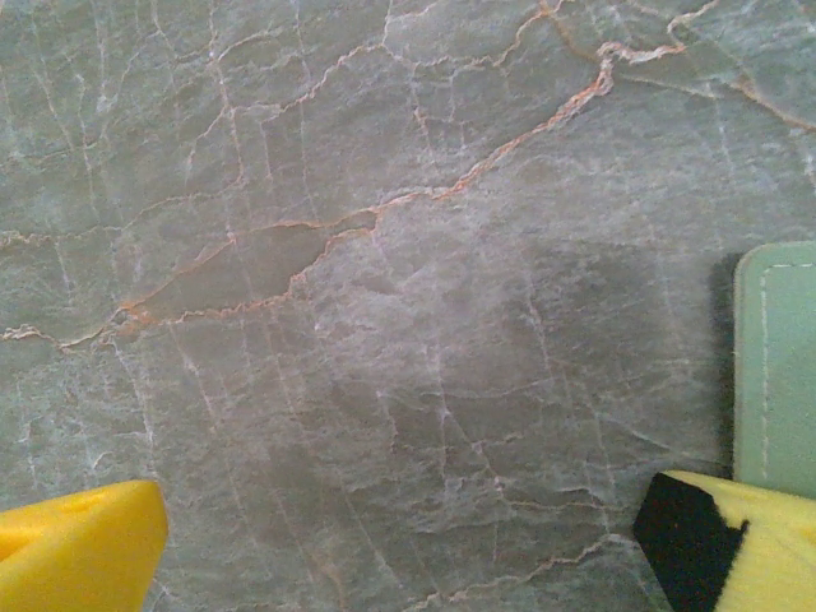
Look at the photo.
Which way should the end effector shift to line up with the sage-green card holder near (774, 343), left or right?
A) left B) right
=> B
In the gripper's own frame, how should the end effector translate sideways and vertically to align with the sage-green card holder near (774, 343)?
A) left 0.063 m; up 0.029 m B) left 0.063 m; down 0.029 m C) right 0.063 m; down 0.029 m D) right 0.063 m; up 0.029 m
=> D
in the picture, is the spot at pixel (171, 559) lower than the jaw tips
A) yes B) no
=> A
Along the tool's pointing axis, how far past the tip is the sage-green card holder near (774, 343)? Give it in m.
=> 0.006 m
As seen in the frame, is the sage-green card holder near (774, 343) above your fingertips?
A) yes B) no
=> A
